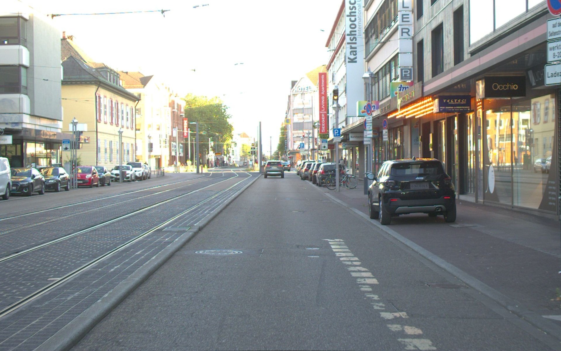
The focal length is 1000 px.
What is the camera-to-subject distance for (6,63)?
66.7m

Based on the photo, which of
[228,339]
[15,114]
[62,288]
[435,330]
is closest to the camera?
[228,339]

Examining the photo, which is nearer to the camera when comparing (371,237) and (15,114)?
(371,237)

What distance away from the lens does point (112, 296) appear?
10.6 m

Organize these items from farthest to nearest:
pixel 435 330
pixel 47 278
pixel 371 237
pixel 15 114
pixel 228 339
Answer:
pixel 15 114 > pixel 371 237 > pixel 47 278 > pixel 435 330 > pixel 228 339

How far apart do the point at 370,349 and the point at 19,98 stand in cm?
6162

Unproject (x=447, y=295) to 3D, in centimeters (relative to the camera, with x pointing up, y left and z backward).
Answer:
(-142, -195, -1160)

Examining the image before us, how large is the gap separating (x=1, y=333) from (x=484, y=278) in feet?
22.3

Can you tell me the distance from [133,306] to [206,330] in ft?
5.53

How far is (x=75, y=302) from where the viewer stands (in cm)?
1018

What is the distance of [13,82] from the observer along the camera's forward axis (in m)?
72.0

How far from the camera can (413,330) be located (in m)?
9.05

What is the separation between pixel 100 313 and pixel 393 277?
16.6 ft

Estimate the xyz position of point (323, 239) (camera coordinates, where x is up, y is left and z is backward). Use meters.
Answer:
(-1.32, -0.88, -19.60)

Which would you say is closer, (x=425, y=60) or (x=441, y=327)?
(x=441, y=327)

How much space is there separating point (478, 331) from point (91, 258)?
24.5 feet

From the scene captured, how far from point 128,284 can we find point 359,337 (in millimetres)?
3809

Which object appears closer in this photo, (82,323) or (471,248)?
(82,323)

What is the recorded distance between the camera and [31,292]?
36.4ft

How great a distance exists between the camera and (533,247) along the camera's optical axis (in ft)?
56.3

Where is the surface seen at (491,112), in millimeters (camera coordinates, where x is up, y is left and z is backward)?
(1855, -6638, -31237)

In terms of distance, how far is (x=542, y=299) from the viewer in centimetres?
1102

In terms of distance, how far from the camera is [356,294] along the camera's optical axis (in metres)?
11.6
